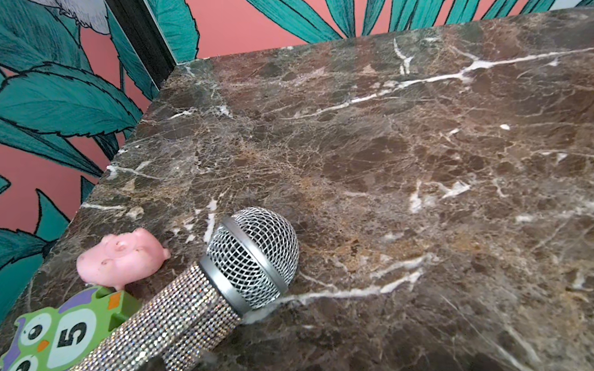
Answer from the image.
Query: Find out if the surface at (460, 184) is farther than 8.1 centimetres from the camera
True or false?
Result: true
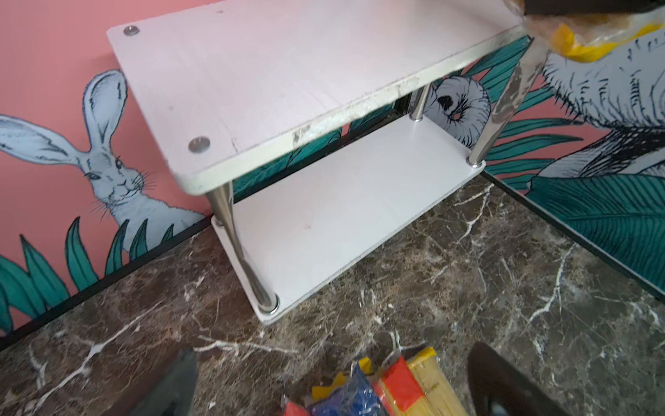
Query: Find out if the surface at (378, 37) is farther than 10 centimetres from the camera
True or false?
Result: true
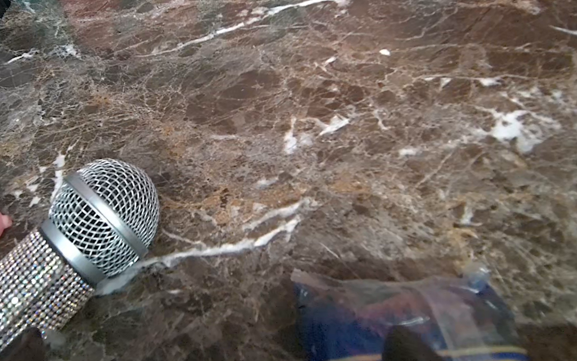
Query: Find out if the surface at (158, 149) is farther than 36 centimetres from the camera
True or false?
Result: false
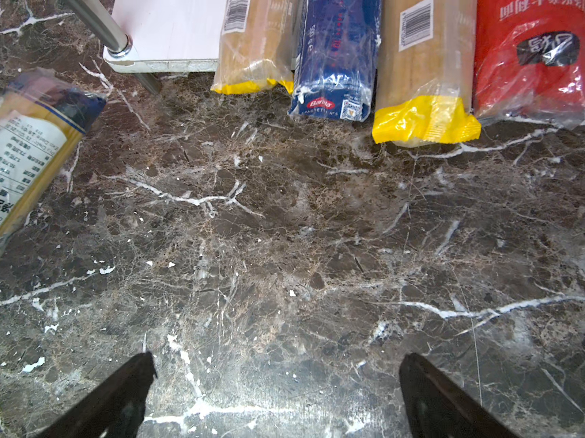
Query: Find out if the surface at (290, 270) is farther than 44 centimetres from the camera
True or false?
Result: false
